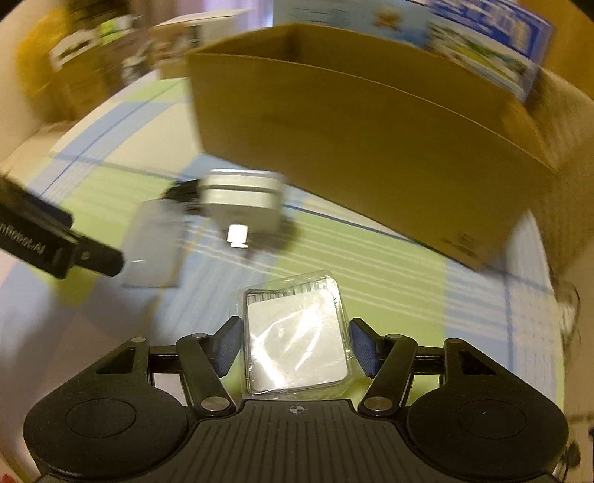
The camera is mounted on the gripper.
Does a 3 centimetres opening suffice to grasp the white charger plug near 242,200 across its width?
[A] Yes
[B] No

B

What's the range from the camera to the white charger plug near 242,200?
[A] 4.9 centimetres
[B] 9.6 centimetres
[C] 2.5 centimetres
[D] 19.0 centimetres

D

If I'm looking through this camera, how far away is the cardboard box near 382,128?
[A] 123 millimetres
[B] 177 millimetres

B

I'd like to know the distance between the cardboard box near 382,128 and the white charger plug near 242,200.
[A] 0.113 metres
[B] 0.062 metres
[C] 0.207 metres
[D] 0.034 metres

A

